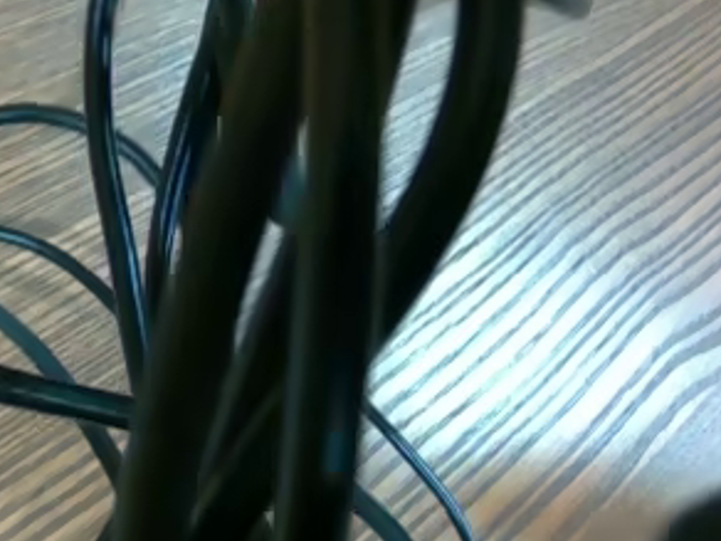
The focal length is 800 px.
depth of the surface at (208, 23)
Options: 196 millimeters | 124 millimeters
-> 196 millimeters
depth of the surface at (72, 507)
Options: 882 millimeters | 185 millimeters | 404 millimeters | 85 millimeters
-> 185 millimeters
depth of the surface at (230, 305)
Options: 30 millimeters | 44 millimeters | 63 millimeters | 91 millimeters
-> 63 millimeters
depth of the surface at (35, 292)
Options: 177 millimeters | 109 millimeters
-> 177 millimeters
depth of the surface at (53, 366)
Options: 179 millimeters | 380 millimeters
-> 179 millimeters
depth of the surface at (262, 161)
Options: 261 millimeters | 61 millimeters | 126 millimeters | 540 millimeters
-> 61 millimeters
